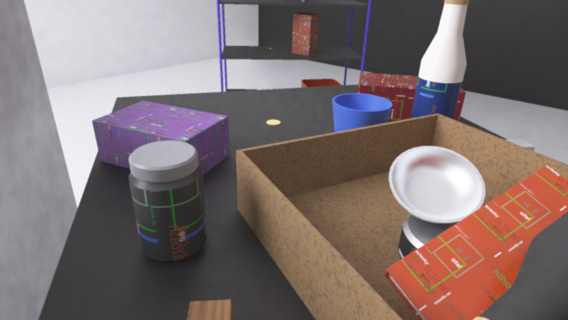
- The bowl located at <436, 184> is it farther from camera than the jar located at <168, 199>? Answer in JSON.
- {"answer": true}
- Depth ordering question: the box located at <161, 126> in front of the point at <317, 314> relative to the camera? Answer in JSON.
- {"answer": false}
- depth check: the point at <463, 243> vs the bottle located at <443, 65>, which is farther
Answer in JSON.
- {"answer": "bottle located at <443, 65>"}
